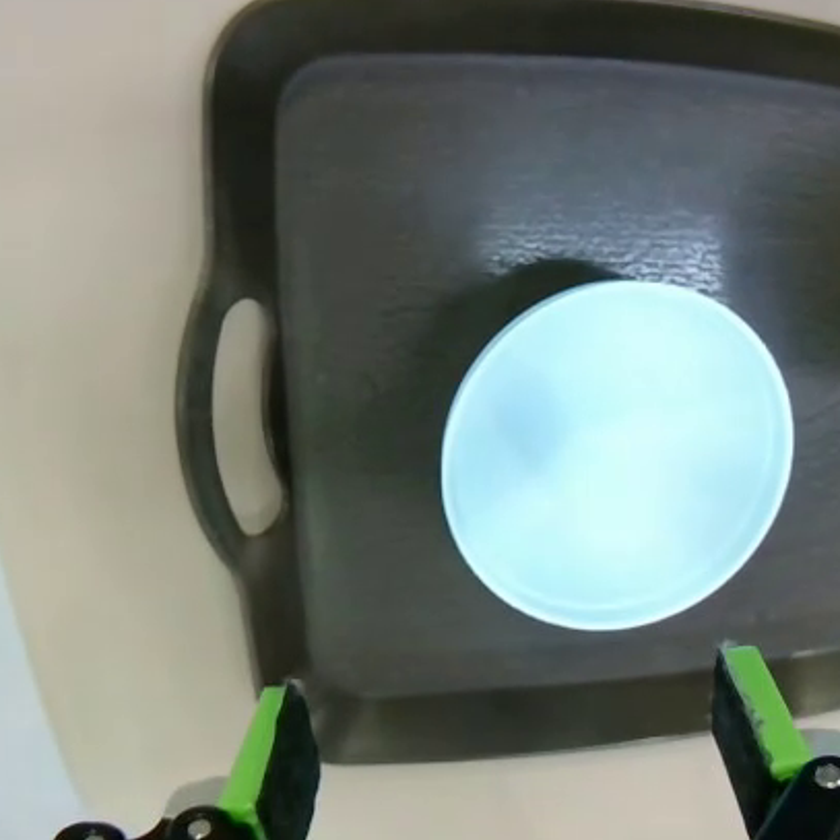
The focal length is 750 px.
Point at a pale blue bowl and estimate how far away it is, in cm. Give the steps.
Location: (593, 382)
Opposite edges: (617, 281), (617, 628)
Apparent size = 628 - 281 = 347 px
Actual size: about 11.7 cm
Depth = focal length * actual size / apparent size = 750 * 11.7 / 347 = 25.3 cm
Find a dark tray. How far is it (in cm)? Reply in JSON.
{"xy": [436, 155], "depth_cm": 24.7}
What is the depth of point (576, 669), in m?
0.314
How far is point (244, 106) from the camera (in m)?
0.224
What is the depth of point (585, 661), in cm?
31.3
